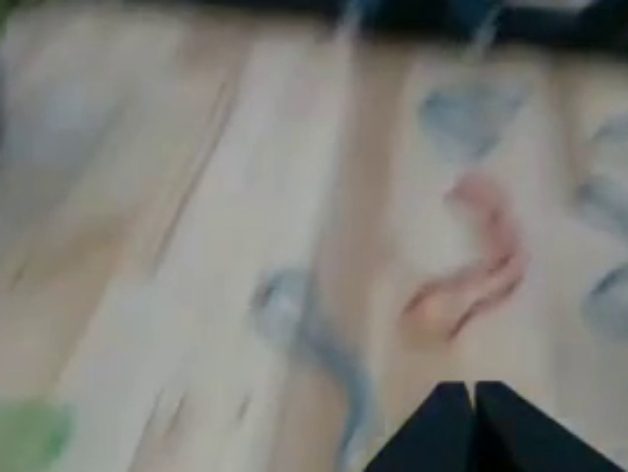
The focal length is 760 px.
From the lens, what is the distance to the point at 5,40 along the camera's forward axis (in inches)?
23.39

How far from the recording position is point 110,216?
43.1 centimetres

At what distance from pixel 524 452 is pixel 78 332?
1.023ft

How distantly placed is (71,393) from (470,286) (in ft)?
0.65

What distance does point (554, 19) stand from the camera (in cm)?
63.5

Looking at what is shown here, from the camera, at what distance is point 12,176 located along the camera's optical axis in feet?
1.50

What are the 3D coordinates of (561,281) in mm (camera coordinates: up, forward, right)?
(-25, 397, 135)

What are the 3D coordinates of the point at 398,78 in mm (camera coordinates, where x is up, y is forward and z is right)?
(119, 578, 65)

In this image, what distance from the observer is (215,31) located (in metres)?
0.62

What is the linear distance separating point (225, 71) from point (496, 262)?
269 millimetres

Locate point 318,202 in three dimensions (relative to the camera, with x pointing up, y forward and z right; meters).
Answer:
(0.019, 0.447, 0.004)

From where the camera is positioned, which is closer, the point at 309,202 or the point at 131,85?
the point at 309,202

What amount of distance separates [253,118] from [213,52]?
0.10 m

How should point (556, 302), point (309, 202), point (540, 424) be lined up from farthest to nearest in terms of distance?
1. point (309, 202)
2. point (556, 302)
3. point (540, 424)

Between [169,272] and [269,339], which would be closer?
[269,339]

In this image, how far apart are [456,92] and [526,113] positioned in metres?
0.06

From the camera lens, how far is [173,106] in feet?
1.74

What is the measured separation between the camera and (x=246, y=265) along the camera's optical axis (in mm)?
401

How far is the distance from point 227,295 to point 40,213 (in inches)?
4.78

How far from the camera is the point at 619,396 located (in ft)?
1.09

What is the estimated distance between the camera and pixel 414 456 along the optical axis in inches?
3.08

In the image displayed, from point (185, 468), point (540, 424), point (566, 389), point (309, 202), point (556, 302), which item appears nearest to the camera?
point (540, 424)
